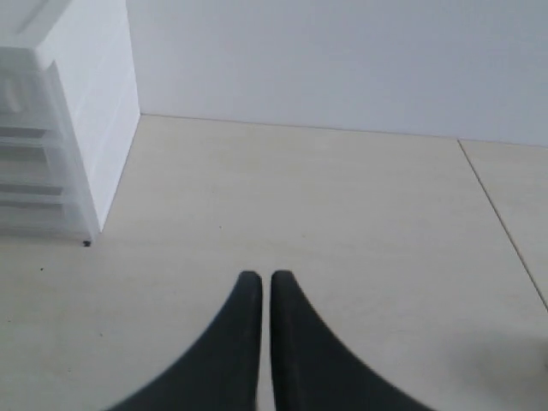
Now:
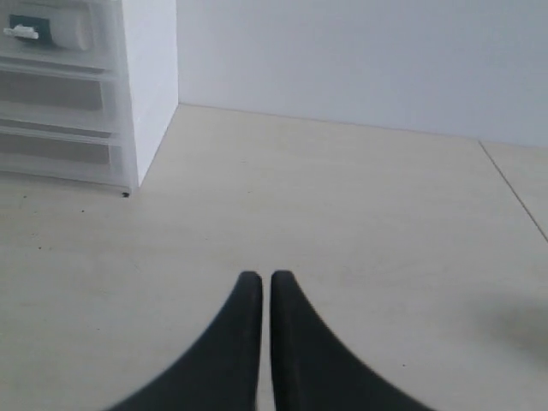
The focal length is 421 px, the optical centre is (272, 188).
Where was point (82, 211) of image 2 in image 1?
[40, 270]
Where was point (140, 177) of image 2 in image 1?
[101, 221]
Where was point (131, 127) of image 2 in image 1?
[84, 181]
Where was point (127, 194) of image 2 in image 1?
[88, 243]
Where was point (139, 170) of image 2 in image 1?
[99, 216]
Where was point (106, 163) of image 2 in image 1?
[61, 217]
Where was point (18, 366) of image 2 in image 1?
out of view
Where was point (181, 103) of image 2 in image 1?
[143, 114]
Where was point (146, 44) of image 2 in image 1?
[93, 83]
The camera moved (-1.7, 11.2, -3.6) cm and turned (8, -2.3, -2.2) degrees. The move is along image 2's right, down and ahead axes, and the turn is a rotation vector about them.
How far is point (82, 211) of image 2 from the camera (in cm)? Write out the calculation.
Match in image 1: (40, 270)
Lens distortion: small
Corrected for the turn = (40, 270) rotated by (-8, 2.3, 2.2) degrees = (50, 322)
Disparity in y = 322 − 211 = 111 px
Pixels from centre = 322 − 188 = 134 px
Depth = (focal length × move down − pixels from centre × move ahead) ÷ disparity = (421 × 11.2 − 134 × (-3.6)) ÷ 111 = (4715.2 − (-482.4)) ÷ 111 = 5197.6 ÷ 111 = 46.8 cm
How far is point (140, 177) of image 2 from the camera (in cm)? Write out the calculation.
Match in image 1: (101, 221)
Lens distortion: small
Corrected for the turn = (101, 221) rotated by (-8, 2.3, 2.2) degrees = (115, 274)
Disparity in y = 274 − 177 = 97 px
Pixels from centre = 274 − 188 = 86 px
Depth = (focal length × move down − pixels from centre × move ahead) ÷ disparity = (421 × 11.2 − 86 × (-3.6)) ÷ 97 = (4715.2 − (-309.6)) ÷ 97 = 5024.8 ÷ 97 = 51.8 cm
